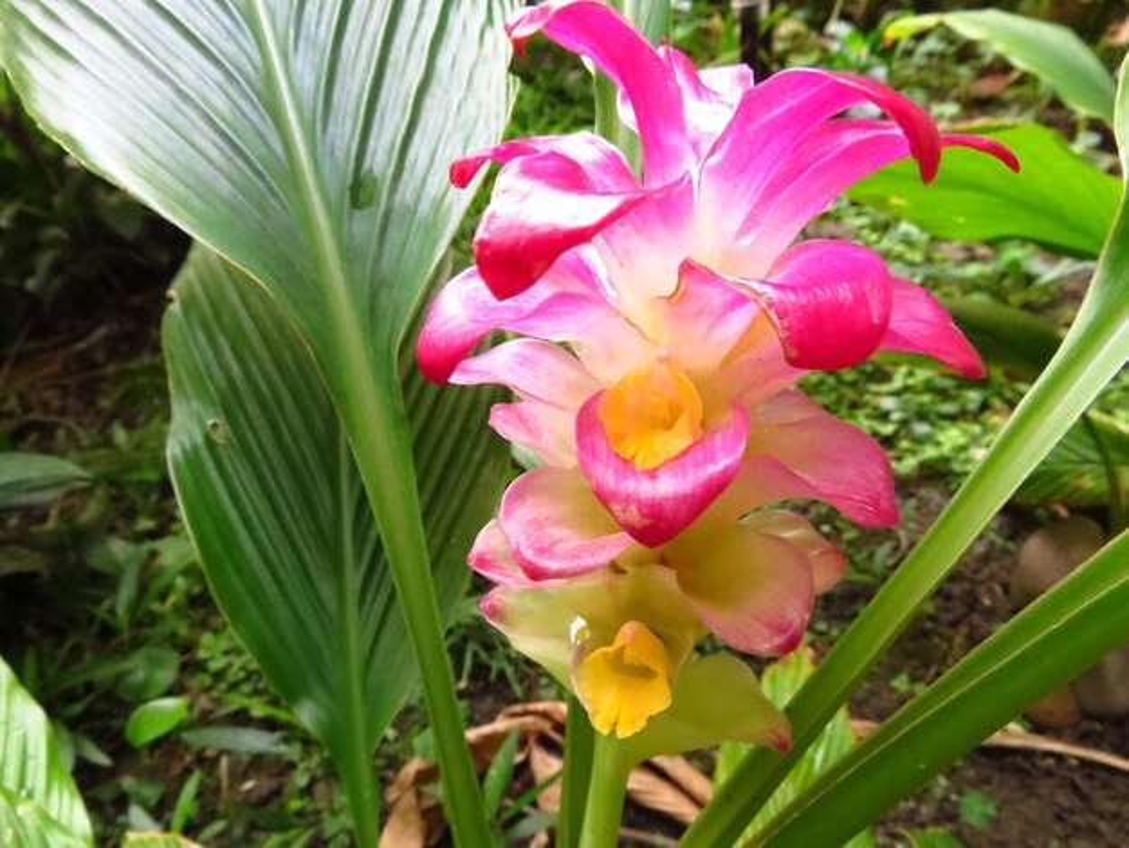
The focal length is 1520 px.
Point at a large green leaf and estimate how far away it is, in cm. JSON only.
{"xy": [311, 502], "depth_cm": 46.2}
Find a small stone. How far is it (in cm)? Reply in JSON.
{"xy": [1054, 556], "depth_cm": 60.1}
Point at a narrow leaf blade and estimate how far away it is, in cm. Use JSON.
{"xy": [1003, 193], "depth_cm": 56.9}
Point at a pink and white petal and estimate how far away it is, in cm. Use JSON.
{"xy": [821, 184], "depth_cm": 33.4}
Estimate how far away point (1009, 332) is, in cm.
57.6
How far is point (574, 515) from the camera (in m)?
0.337
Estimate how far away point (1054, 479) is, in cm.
62.3
